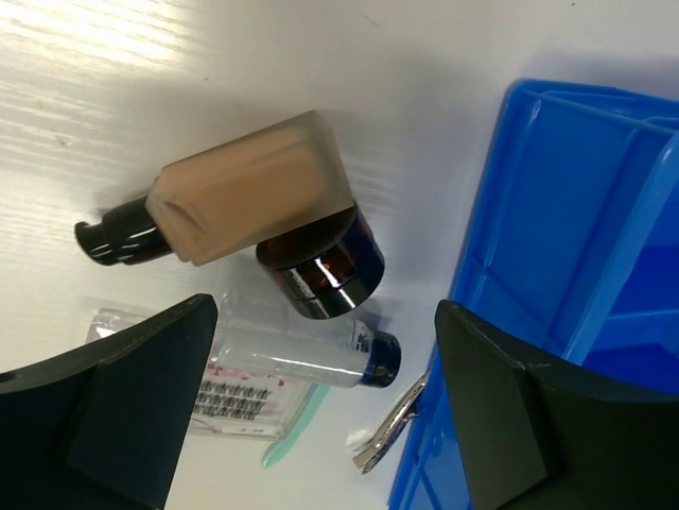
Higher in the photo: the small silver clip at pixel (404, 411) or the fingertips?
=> The fingertips.
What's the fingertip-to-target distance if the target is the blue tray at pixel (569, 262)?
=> About 9.1 cm.
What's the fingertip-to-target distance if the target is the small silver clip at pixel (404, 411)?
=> About 15.7 cm.
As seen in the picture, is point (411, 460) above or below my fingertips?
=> Below.
